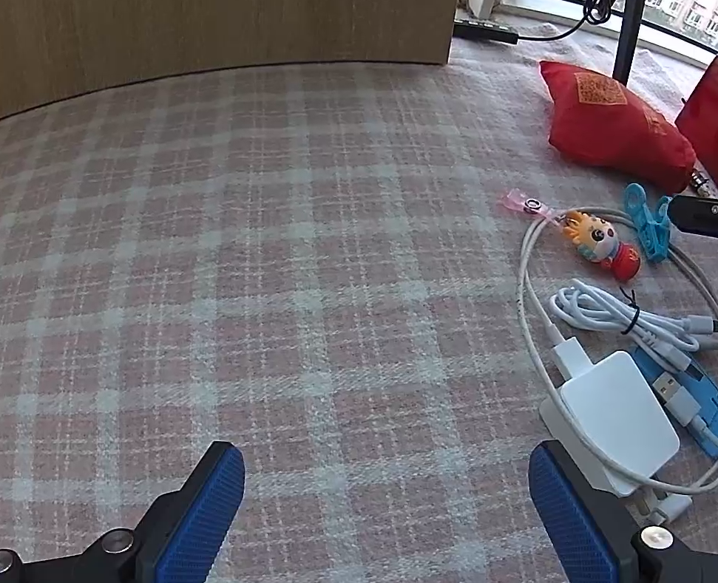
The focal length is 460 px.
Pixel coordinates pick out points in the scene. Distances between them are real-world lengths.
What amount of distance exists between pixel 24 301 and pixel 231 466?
0.570 ft

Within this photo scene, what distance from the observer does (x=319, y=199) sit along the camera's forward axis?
0.778 feet

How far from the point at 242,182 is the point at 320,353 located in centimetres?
11.1

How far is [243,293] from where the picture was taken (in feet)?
0.667

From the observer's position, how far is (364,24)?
294 millimetres

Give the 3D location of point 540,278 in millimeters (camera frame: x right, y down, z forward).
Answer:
(93, -7, 221)

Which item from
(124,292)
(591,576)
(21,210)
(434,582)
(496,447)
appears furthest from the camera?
(21,210)

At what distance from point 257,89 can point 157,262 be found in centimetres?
15.3

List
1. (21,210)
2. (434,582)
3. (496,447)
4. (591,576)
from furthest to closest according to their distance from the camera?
1. (21,210)
2. (496,447)
3. (434,582)
4. (591,576)

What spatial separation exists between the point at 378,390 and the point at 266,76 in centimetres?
24.1

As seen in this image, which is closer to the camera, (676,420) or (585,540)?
(585,540)

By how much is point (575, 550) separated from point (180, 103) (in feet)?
1.055

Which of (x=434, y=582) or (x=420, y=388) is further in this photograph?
(x=420, y=388)

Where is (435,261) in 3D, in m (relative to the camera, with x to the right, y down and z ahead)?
(0.038, -0.015, 0.221)

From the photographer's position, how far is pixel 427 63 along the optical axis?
325 mm

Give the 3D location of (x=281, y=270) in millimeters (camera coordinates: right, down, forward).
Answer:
(-36, -10, 212)

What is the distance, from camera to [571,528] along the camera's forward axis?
78 mm

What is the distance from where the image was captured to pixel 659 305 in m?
0.220

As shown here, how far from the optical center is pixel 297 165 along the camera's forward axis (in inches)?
9.84

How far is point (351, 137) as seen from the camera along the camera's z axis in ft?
0.875

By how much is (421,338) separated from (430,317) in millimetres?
12

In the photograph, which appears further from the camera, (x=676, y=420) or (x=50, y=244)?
(x=50, y=244)

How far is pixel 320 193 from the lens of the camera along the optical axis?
23.9 cm
